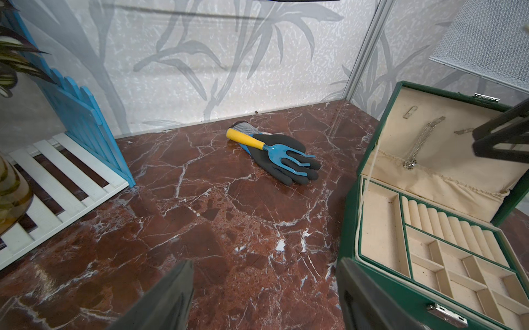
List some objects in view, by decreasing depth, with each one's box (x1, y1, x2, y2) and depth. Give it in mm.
blue garden hand fork: [226, 128, 315, 176]; 423 mm
black gardening glove: [230, 122, 321, 185]; 422 mm
silver necklace: [403, 116, 446, 169]; 341 mm
green jewelry box: [339, 81, 529, 330]; 316 mm

